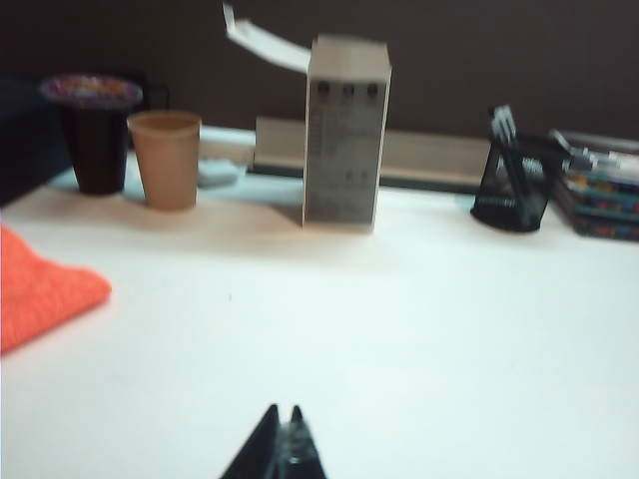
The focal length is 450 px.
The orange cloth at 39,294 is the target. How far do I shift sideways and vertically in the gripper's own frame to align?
Left by 198 millimeters, down by 112 millimeters.

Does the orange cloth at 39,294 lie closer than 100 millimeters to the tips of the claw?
No.

